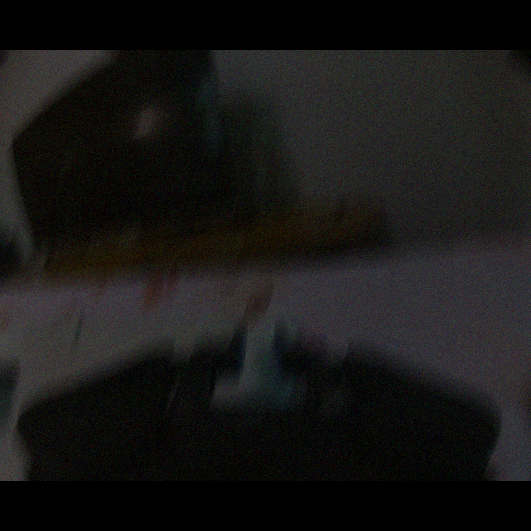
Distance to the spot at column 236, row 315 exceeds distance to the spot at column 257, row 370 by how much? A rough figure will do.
3in
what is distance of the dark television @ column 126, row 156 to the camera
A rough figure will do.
27in
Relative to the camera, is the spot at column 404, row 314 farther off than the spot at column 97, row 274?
No
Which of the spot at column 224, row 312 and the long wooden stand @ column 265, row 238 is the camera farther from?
The long wooden stand @ column 265, row 238
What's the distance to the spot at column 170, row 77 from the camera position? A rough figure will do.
21in
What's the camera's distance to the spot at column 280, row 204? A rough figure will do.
37in
